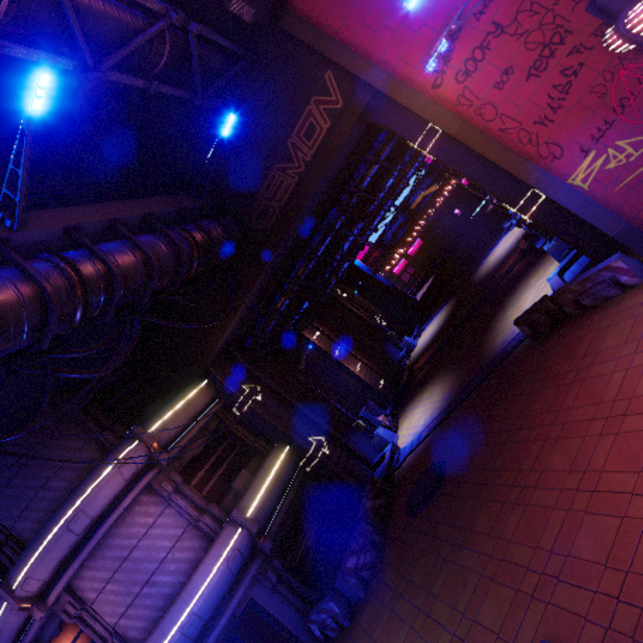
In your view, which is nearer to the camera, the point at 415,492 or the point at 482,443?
the point at 482,443

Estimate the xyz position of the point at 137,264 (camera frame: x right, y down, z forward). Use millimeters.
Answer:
(-4920, -1538, 11436)

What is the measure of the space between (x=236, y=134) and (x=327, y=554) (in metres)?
16.8

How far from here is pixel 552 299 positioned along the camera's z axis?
50.9 feet

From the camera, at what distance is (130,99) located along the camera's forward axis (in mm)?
16063

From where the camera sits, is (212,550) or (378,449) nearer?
(212,550)

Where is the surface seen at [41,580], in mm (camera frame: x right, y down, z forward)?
(-8759, 7997, 13754)

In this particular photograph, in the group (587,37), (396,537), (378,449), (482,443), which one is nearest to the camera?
(587,37)

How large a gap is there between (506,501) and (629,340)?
15.8 feet

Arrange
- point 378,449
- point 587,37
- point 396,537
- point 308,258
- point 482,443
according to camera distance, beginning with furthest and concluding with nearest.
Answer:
point 378,449 > point 308,258 > point 396,537 > point 482,443 > point 587,37

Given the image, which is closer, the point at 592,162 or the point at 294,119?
the point at 592,162

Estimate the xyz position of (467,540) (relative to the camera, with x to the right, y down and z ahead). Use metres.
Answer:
(3.52, 5.38, 12.05)

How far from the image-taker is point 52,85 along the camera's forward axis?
15359 mm

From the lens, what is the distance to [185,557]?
1523 centimetres

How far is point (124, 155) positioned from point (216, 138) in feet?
19.0

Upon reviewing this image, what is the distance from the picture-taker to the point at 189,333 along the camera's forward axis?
1972 centimetres

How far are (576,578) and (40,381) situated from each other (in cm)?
1549

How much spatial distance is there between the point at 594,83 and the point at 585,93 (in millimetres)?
265

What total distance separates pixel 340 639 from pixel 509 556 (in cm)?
722

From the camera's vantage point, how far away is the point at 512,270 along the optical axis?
81.4ft

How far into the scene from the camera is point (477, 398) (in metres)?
17.5

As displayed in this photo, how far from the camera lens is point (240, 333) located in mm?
22245

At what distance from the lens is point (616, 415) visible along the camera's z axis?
403 inches
